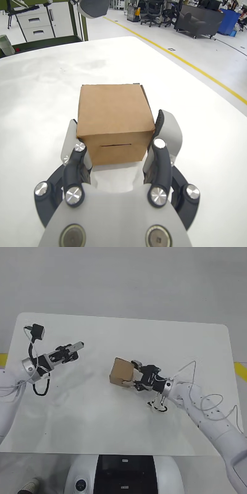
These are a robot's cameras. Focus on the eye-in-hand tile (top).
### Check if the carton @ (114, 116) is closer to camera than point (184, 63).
yep

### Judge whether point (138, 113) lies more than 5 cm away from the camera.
yep

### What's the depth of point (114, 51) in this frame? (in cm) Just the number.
40.3

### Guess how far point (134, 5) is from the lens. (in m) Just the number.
3.541

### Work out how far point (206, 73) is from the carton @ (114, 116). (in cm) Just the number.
243.6

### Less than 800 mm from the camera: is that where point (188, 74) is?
yep

